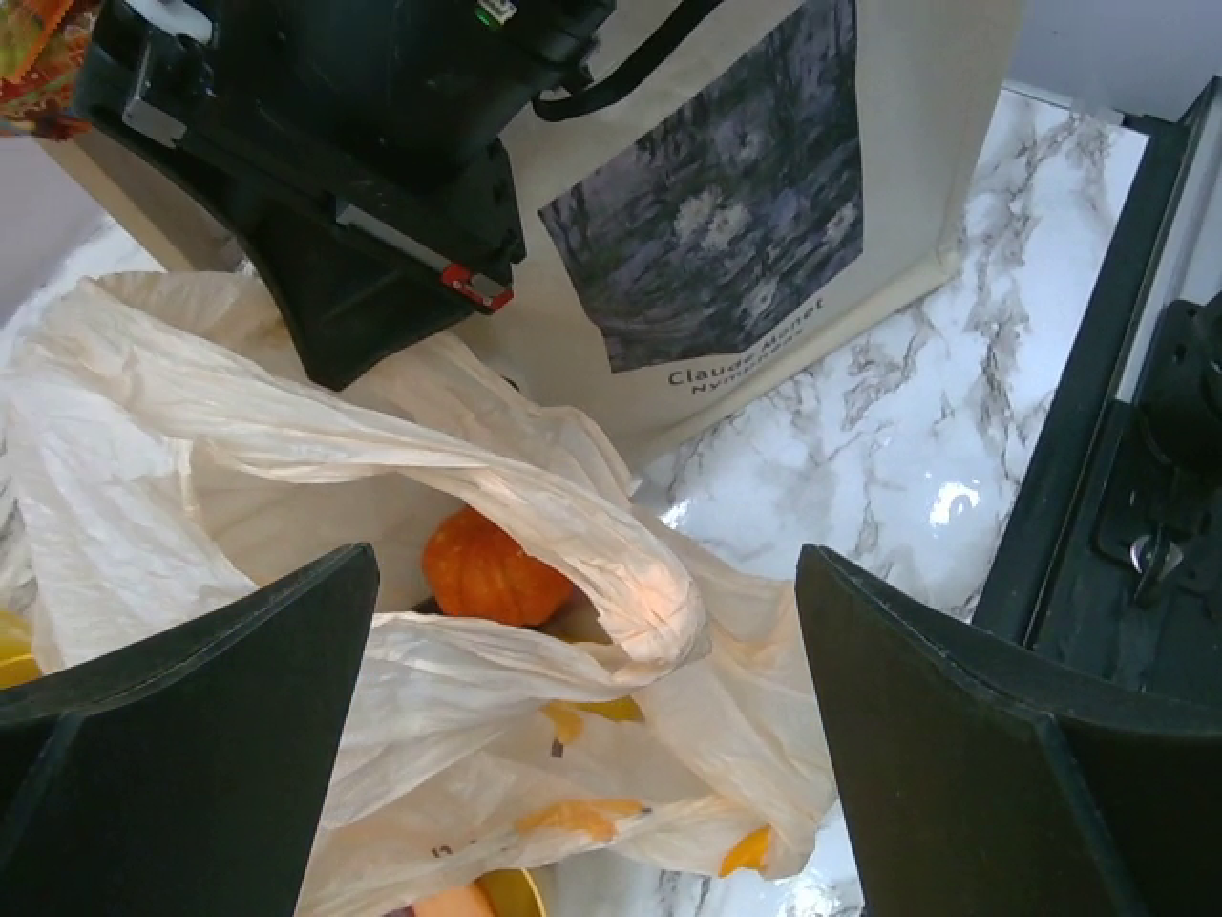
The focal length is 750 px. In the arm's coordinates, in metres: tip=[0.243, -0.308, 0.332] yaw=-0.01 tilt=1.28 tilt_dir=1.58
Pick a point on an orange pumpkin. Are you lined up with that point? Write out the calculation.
Orange pumpkin: pixel (493, 562)
Going straight down, the gripper lands at: (607, 627)
Offset right in the picture ≈ -0.062 m
Offset up in the picture ≈ 0.053 m
Picture right, in the arm's axes = (cos(yaw), sin(yaw)) = (cos(-0.01), sin(-0.01)) = (1.000, -0.010)
Picture up, in the arm's axes = (-sin(yaw), cos(yaw)) = (0.010, 1.000)
Move = offset right · picture right + offset up · picture up = -0.062 · (1.000, -0.010) + 0.053 · (0.010, 1.000) = (-0.061, 0.054) m
New position = tip + move = (0.243, -0.308) + (-0.061, 0.054) = (0.182, -0.254) m
Distance to move = √((-0.061)² + 0.054²) = 0.081 m
Lined up (within 0.02 m)? 0.081 ≥ 0.02, so no
